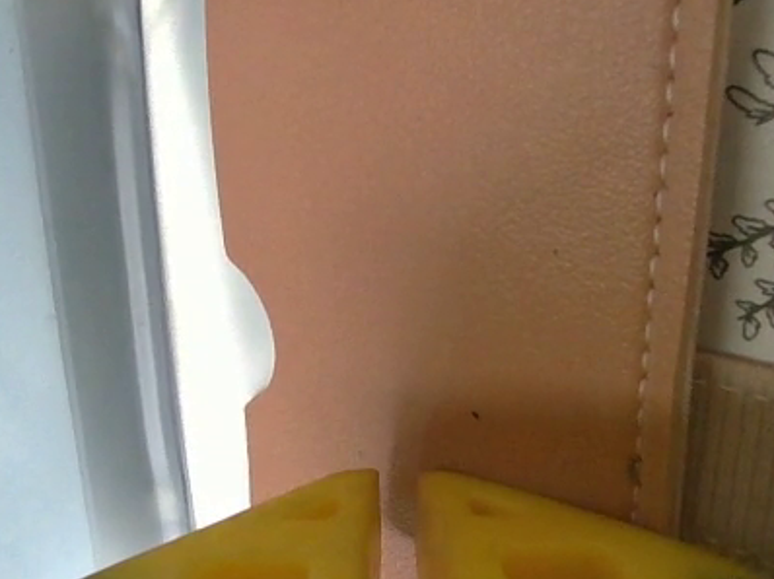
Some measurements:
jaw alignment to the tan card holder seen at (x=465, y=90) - 0.005 metres right and 0.051 metres up
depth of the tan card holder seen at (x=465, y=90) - 0.075 metres
